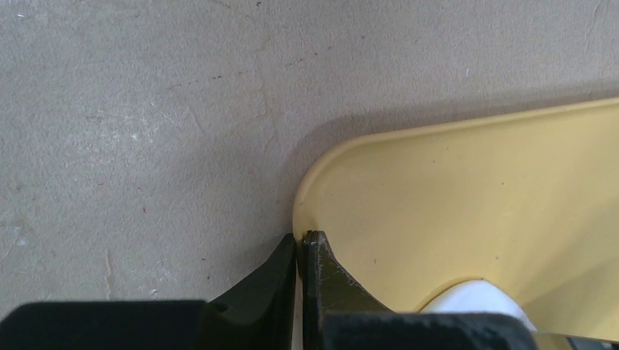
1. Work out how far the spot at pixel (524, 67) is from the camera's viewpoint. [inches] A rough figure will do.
The spot at pixel (524, 67) sits about 6 inches away.
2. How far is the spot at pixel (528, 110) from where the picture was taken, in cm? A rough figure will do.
About 17 centimeters from the camera.
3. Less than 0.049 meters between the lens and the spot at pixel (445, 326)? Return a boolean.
True
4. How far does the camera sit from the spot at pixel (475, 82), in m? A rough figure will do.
Depth: 0.16 meters.
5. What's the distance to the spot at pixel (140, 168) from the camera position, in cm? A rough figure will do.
It's 13 centimeters away.
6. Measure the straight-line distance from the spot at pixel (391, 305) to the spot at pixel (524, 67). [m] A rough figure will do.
It's about 0.13 meters.
